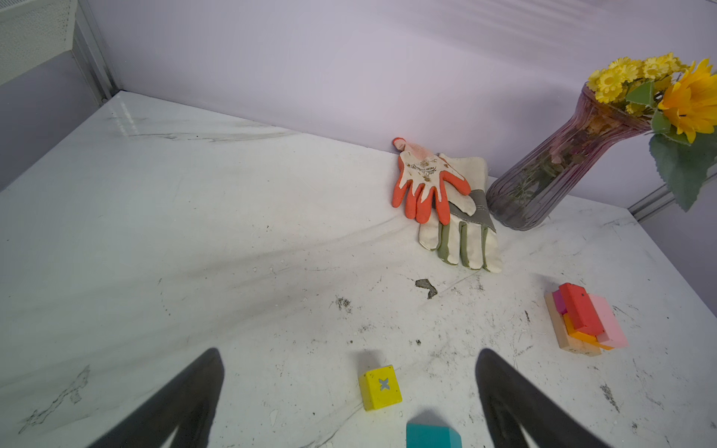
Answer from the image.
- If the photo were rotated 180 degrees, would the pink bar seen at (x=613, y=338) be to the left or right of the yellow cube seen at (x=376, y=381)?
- left
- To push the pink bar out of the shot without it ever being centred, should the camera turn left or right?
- left
